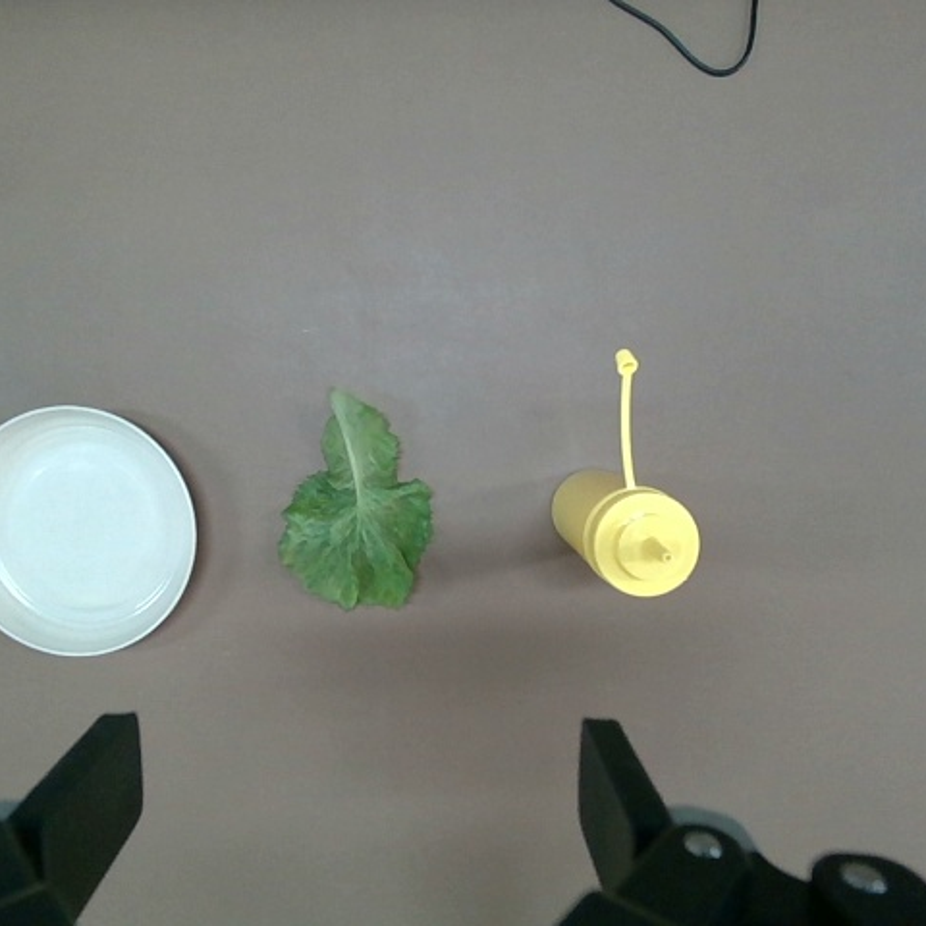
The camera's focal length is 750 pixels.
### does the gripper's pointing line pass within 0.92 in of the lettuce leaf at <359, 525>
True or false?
False

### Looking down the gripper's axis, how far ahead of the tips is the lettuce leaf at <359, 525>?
41.5 cm

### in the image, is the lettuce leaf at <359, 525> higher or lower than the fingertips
Higher

